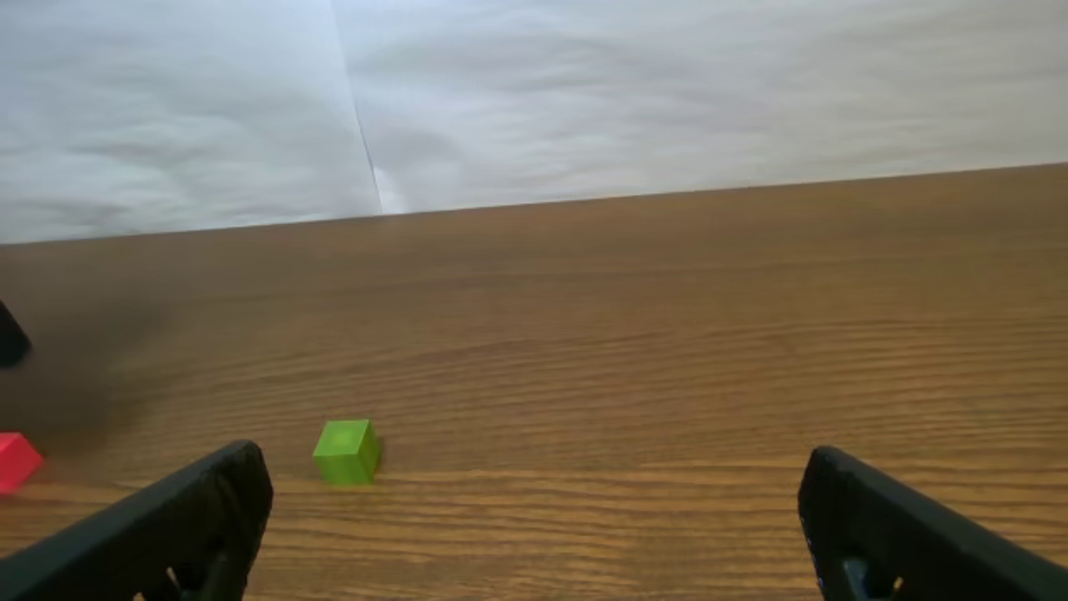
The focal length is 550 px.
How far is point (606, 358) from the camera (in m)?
0.391
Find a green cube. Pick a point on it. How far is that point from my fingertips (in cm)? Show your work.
Where the fingertips would meet: pixel (536, 468), depth ≈ 9.8 cm
Green cube: pixel (347, 451), depth ≈ 30.4 cm
Forward = object depth - fingertip depth = 30.4 - 9.8 = 20.6 cm
Right of the fingertips ≈ -10.5 cm
Down from the fingertips ≈ 5.2 cm
Distance = sqrt(forward^2 + right^2 + down^2) = sqrt(20.6^2 + (-10.5)^2 + 5.2^2) = 23.7 cm
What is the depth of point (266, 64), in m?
0.566
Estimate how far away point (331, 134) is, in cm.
60.6
